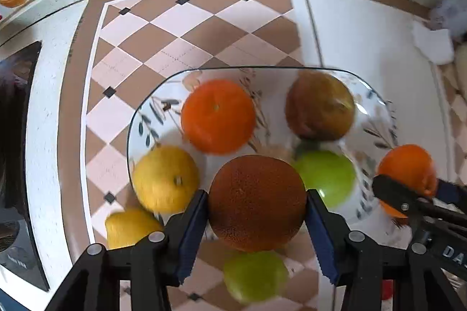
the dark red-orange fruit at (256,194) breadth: 5 centimetres
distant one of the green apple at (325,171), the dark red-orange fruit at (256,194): The green apple
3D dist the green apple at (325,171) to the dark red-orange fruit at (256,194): 9 centimetres
